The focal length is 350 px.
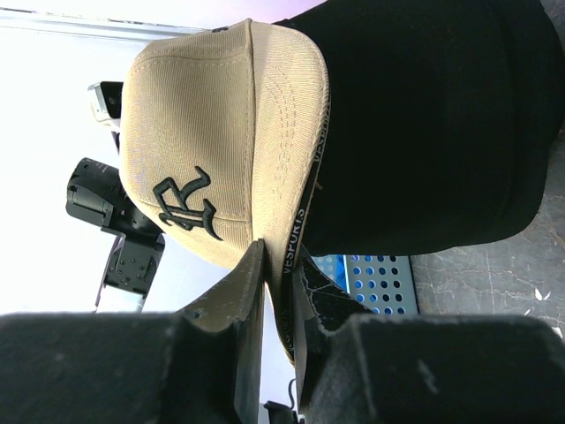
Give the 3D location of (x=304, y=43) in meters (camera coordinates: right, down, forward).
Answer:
(0.008, -0.062, 0.126)

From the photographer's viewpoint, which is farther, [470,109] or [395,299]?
[395,299]

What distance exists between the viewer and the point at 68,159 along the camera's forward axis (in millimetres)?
767

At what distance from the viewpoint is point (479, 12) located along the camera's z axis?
0.565ft

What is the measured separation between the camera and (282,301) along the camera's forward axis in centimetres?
11.8

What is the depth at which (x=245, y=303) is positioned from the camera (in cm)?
8.2

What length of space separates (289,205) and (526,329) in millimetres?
94

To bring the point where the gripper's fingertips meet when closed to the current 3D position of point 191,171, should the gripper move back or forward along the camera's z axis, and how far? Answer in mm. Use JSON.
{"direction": "forward", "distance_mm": 22}

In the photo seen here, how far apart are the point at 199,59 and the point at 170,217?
0.079 metres

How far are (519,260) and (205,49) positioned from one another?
257 mm

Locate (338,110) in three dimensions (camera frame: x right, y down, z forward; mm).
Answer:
(30, -55, 184)

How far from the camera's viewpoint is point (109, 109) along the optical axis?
0.391 metres

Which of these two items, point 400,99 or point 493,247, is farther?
point 493,247

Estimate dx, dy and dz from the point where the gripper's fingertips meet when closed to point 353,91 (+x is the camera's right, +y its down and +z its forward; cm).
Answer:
(4.0, -8.2, 3.4)

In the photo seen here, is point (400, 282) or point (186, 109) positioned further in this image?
point (400, 282)

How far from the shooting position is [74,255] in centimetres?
79.1

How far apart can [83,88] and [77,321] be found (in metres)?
0.883

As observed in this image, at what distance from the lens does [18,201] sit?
75.7cm

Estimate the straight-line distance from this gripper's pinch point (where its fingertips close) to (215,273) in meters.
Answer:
0.765

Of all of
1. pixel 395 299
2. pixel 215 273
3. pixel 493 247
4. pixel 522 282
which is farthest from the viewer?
pixel 215 273

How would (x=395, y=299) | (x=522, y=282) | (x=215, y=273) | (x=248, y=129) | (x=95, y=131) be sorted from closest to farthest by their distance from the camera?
(x=248, y=129)
(x=522, y=282)
(x=395, y=299)
(x=95, y=131)
(x=215, y=273)

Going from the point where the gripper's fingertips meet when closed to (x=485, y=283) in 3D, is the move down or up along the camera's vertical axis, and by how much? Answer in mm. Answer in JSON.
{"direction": "down", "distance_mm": 42}

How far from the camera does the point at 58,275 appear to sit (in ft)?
2.591

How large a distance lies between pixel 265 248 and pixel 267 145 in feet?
0.145

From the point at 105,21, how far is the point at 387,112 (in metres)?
0.797

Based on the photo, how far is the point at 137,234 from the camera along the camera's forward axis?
1.394 feet

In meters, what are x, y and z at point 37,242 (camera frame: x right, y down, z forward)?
(-0.556, 0.067, 0.774)
